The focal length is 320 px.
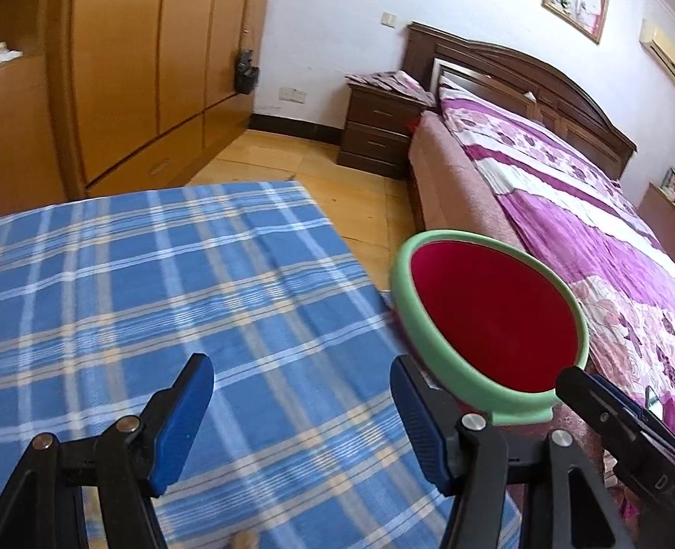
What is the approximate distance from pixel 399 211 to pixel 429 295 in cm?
125.1

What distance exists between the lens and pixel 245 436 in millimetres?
186

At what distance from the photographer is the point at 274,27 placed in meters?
1.590

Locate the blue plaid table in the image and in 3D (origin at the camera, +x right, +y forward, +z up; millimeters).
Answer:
[99,295], at (-210, 230, -19)

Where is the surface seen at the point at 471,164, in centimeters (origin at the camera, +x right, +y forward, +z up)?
(50.6, 108.3, 40.5)

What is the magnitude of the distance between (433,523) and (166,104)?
1.297 meters

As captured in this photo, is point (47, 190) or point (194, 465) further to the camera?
point (47, 190)

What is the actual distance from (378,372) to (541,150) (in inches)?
74.19

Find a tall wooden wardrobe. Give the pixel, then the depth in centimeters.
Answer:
[163,49], 77.0 centimeters

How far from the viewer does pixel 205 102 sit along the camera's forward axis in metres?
1.249

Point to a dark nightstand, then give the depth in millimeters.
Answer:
(377,133), 1723 millimeters

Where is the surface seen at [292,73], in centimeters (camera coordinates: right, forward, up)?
(-26.5, 181.0, 131.3)

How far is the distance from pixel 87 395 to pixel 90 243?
0.599ft

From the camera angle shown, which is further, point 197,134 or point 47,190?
point 197,134

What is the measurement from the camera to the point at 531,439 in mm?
70

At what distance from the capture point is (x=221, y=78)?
1.319 meters

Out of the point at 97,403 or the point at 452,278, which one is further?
the point at 452,278

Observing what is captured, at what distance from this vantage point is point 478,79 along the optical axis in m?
1.622

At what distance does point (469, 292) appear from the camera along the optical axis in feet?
1.430

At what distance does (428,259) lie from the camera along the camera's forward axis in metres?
0.387
